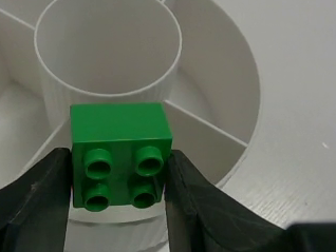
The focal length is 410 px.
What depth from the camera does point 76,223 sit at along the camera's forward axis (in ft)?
0.512

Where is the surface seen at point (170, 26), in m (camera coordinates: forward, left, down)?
(0.174, -0.001, -0.042)

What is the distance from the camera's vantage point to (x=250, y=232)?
78 mm

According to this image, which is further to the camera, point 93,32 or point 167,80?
point 93,32

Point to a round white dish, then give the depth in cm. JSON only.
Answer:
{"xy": [236, 67], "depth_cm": 21.3}

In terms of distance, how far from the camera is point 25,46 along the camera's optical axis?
8.28 inches

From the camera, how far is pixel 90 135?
12.8cm

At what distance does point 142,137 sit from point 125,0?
8.1 centimetres

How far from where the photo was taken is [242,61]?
20.7 centimetres

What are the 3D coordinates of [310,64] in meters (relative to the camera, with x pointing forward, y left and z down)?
(0.334, -0.112, -0.049)

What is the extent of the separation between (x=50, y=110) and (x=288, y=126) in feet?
0.606

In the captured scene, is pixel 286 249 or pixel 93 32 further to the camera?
pixel 93 32

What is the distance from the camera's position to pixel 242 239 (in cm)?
7.3

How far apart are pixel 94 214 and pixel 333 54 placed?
10.24 inches

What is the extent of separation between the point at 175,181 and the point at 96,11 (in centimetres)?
10.6

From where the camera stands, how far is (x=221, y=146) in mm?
182

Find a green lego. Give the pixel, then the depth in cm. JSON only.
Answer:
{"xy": [122, 138], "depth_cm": 12.8}

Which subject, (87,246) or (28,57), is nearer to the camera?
(87,246)

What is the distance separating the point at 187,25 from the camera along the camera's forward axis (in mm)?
232
